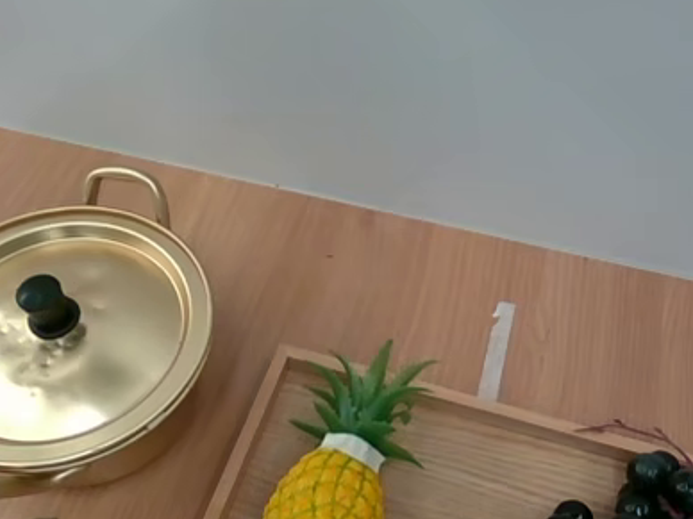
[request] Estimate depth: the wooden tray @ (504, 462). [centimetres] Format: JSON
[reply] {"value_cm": 39.6}
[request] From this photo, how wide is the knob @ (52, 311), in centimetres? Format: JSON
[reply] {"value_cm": 3.3}
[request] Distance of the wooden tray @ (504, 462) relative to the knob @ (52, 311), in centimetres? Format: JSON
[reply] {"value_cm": 25.8}
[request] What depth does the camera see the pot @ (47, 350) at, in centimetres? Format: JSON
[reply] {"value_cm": 35.8}
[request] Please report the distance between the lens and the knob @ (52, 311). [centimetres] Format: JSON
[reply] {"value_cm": 34.9}
